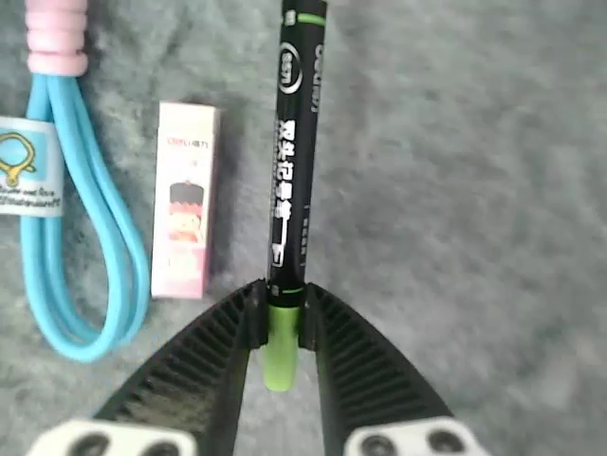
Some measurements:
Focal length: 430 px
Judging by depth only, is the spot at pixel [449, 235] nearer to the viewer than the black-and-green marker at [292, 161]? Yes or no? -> No.
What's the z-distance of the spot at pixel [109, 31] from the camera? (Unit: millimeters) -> 128 mm.
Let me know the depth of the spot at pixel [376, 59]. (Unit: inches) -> 5.2 in.
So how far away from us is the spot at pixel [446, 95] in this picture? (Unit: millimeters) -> 136 mm.
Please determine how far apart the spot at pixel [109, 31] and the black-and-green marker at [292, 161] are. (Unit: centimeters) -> 7.0 cm.
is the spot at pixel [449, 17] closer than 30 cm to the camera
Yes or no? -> Yes.
